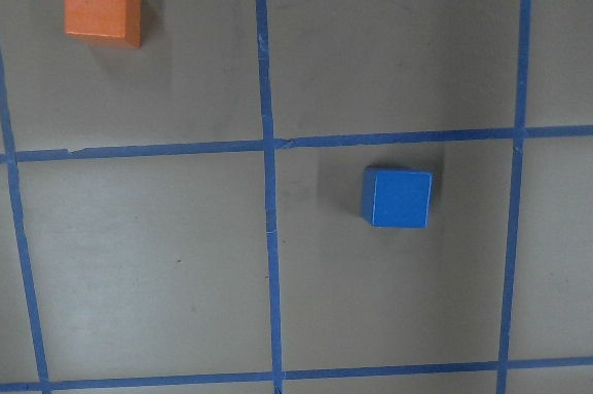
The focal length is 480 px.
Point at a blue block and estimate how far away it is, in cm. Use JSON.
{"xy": [395, 194], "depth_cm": 41.3}
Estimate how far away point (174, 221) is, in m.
0.466
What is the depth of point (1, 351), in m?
0.492
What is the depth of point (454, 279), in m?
0.482
